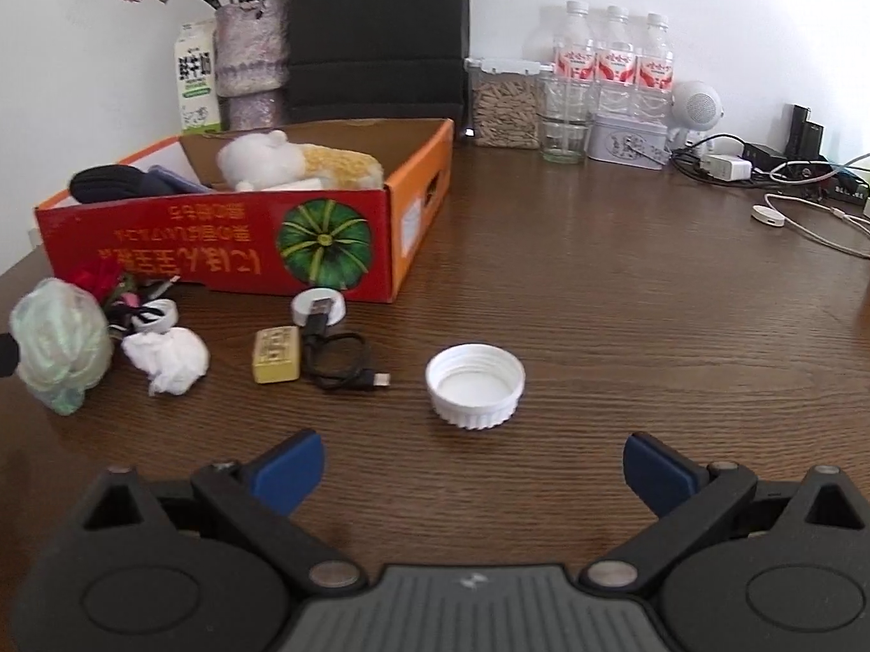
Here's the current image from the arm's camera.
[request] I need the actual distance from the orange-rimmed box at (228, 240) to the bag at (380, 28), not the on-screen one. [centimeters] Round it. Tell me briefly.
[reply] The distance of the orange-rimmed box at (228, 240) from the bag at (380, 28) is about 45 centimeters.
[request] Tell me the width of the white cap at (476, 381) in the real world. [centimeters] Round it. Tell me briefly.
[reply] For the white cap at (476, 381), the width is 4 centimeters.
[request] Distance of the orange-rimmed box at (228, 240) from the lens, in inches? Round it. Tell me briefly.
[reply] Relative to the camera, the orange-rimmed box at (228, 240) sits at a depth of 10 inches.
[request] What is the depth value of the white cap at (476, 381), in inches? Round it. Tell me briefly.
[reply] The distance between the lens and the white cap at (476, 381) is 8 inches.
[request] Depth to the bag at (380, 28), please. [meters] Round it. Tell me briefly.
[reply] The z-distance from the camera to the bag at (380, 28) is 0.54 meters.
